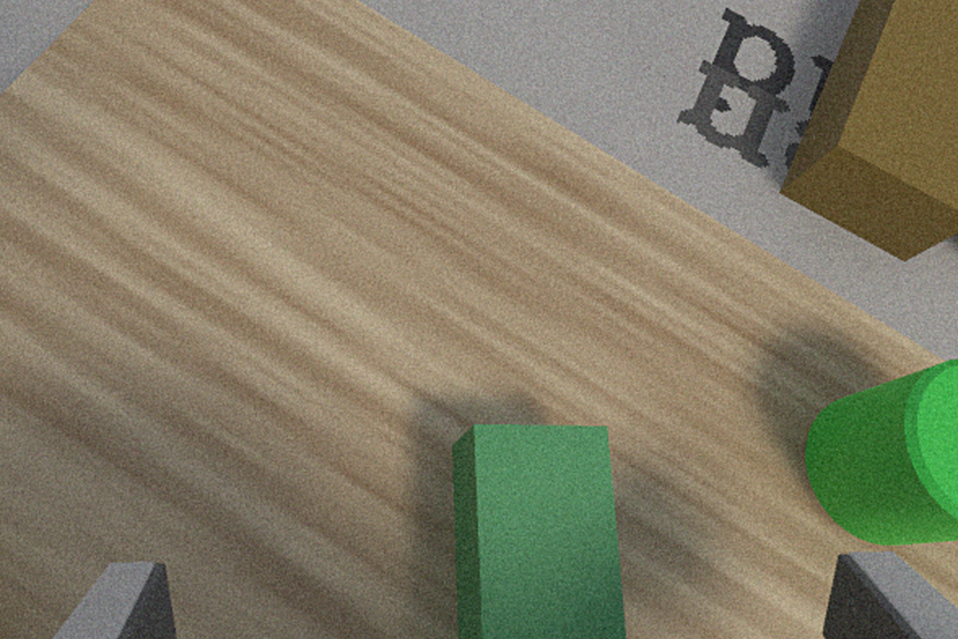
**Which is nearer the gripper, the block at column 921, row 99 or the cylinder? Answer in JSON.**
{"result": "cylinder"}

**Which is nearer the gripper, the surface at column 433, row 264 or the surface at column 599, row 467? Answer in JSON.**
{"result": "surface at column 599, row 467"}

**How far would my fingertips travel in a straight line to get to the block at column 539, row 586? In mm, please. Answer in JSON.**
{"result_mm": 11}

